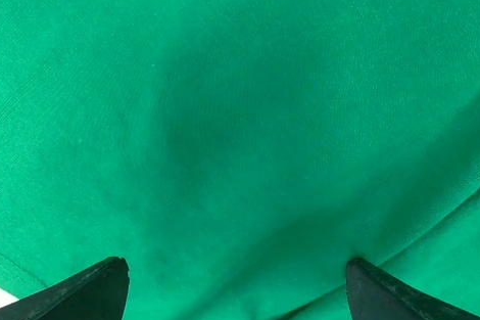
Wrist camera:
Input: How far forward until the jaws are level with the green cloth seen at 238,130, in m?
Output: 0.031 m
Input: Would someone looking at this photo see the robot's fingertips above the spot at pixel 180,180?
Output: no
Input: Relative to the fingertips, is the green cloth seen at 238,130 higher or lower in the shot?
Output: higher
